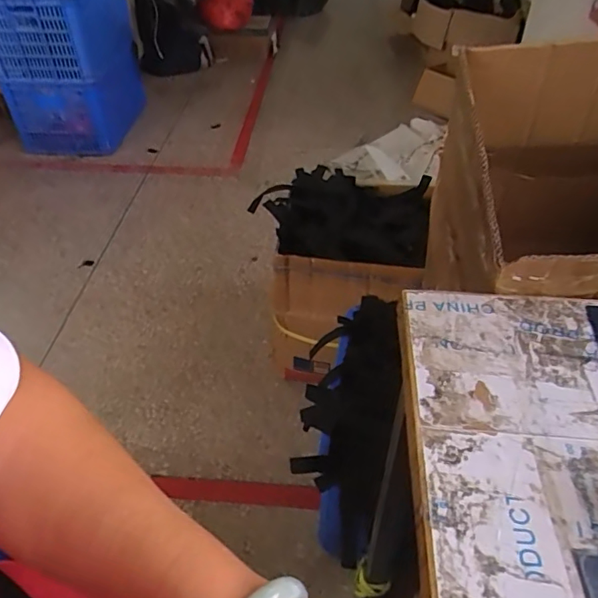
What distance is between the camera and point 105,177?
2.114 meters

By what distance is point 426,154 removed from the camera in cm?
208.4

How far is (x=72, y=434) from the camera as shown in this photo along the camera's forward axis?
0.296m

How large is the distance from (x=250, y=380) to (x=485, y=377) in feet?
3.243

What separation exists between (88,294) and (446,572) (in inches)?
58.95

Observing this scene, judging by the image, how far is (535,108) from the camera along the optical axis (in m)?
0.722

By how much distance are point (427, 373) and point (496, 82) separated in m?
0.458

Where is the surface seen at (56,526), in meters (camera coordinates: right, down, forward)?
(-0.119, 0.112, 0.260)

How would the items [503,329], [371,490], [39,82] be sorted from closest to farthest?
[503,329], [371,490], [39,82]

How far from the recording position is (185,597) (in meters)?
0.223

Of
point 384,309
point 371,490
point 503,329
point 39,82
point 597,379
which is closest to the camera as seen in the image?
point 597,379

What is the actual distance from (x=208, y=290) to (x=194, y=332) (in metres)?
0.185

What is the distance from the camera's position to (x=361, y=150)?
205.4 centimetres

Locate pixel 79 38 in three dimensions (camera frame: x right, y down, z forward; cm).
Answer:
(-80.2, -95.1, 193.4)

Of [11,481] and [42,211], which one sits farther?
[42,211]

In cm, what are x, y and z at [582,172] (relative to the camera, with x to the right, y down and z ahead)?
(44.1, -19.6, 82.3)

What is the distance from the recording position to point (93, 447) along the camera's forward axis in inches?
11.50

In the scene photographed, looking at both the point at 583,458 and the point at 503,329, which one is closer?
the point at 583,458

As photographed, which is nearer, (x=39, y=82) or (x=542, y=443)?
(x=542, y=443)

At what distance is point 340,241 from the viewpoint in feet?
3.741

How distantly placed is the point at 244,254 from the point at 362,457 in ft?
3.430

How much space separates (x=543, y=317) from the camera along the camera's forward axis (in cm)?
48.1

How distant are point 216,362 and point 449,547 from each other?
1146 millimetres
